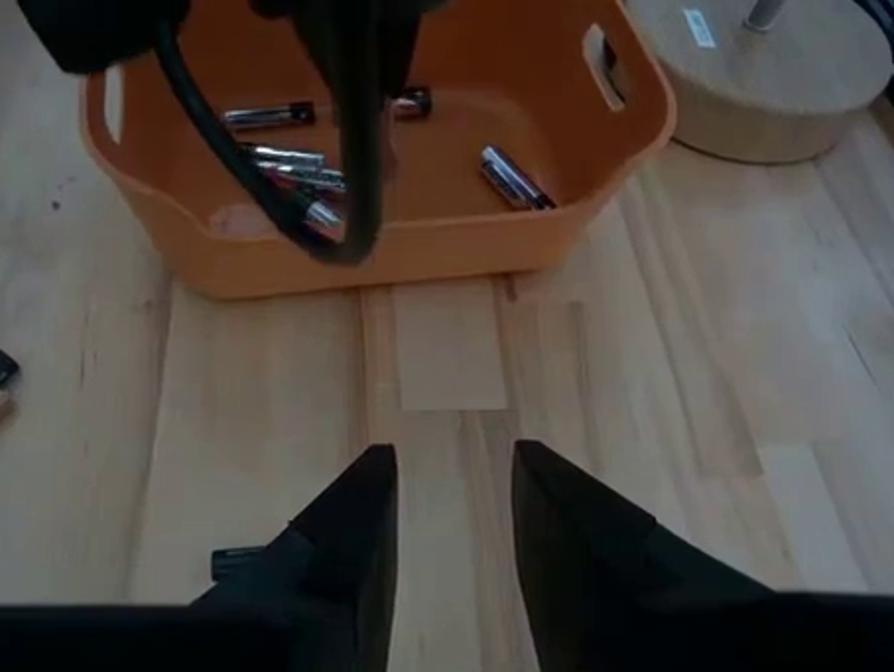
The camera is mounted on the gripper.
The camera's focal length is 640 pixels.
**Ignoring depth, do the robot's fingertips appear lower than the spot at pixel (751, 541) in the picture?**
no

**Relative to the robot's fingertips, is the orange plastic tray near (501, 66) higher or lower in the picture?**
higher

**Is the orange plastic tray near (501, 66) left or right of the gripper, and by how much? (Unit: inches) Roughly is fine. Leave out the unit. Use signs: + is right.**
2

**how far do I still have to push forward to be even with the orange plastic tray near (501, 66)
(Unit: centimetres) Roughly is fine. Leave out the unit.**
25

